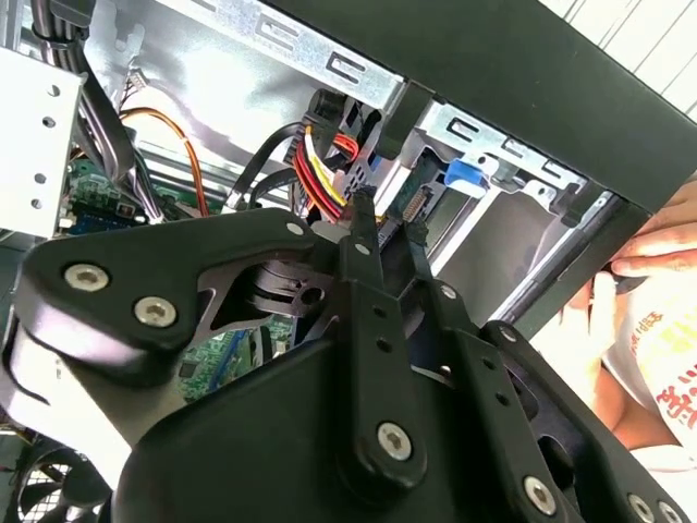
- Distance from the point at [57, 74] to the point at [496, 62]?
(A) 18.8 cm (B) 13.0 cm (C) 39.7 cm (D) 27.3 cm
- B
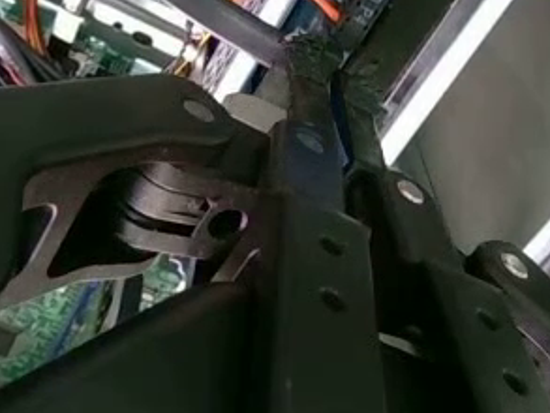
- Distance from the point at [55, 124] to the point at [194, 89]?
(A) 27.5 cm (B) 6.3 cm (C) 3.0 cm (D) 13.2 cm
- C
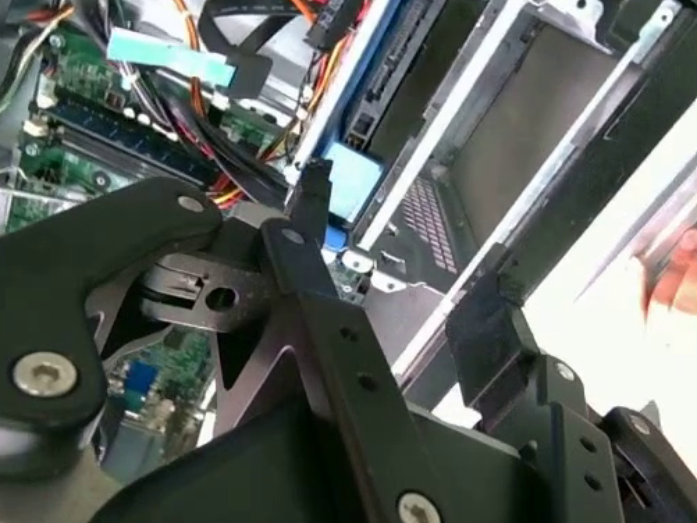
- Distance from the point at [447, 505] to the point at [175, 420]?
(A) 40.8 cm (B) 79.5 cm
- A
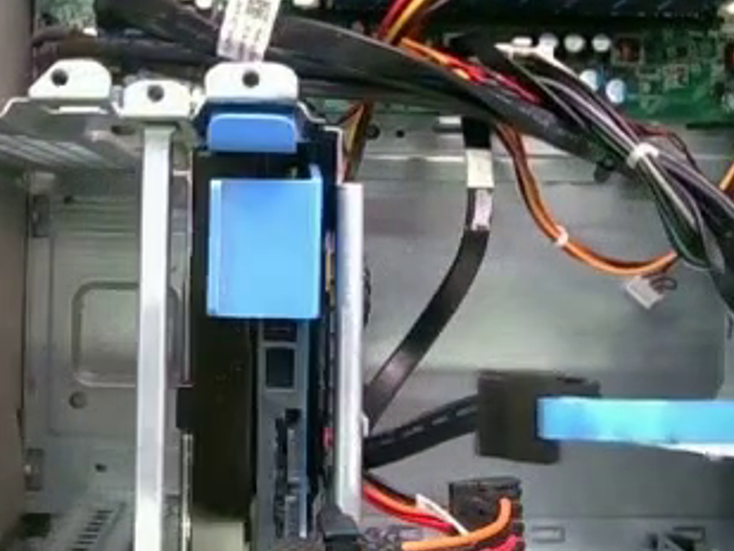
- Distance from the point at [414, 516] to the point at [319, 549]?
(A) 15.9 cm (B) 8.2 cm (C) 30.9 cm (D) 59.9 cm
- B
